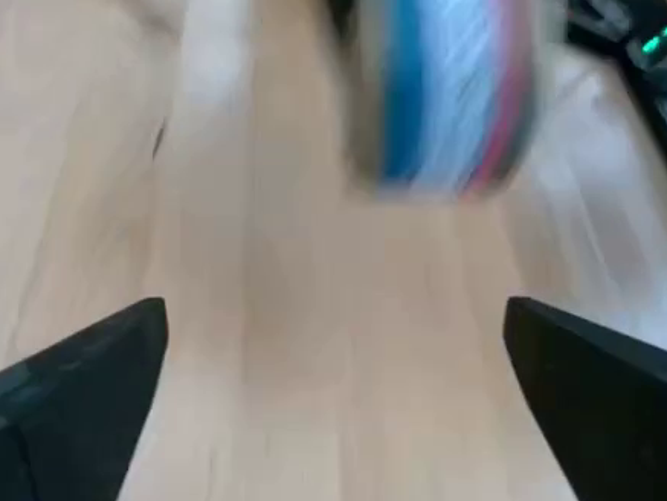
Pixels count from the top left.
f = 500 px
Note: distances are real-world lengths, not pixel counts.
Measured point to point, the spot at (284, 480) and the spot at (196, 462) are 38 millimetres apart.
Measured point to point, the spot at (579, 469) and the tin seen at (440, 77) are 91 millimetres apart.
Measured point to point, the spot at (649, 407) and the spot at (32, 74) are 282 millimetres apart.
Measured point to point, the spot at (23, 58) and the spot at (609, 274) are 407 millimetres apart.
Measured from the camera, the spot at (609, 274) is 384 millimetres away.
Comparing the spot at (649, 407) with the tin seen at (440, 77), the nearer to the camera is the spot at (649, 407).
